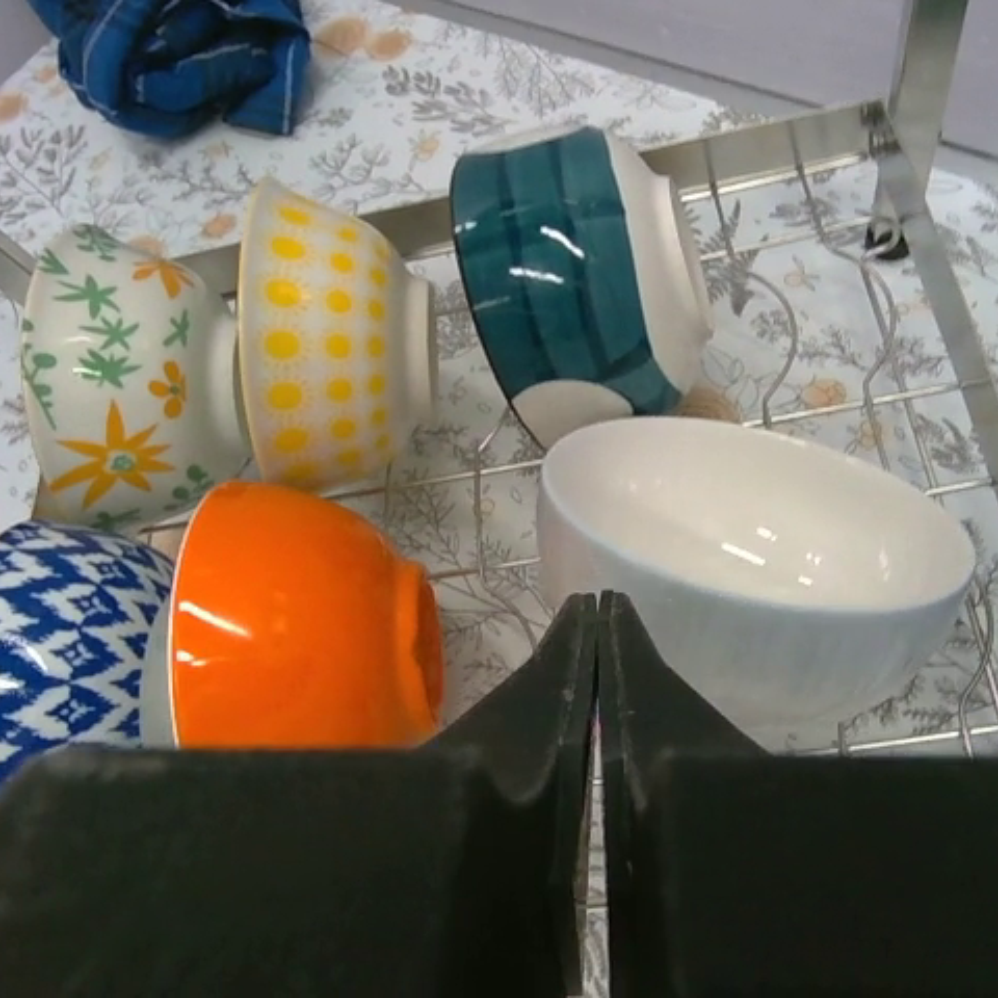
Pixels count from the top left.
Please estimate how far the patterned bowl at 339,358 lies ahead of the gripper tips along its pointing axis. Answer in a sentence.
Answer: Ignoring sideways offset, the patterned bowl at 339,358 is ahead of the fingertips along the approach axis by 12.4 cm.
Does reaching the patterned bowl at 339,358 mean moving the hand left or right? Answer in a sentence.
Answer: In this image, the patterned bowl at 339,358 sits on the gripper's left.
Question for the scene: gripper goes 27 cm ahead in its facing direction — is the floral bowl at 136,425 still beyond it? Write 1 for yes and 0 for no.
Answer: 0
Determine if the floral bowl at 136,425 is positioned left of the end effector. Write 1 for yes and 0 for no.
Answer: 1
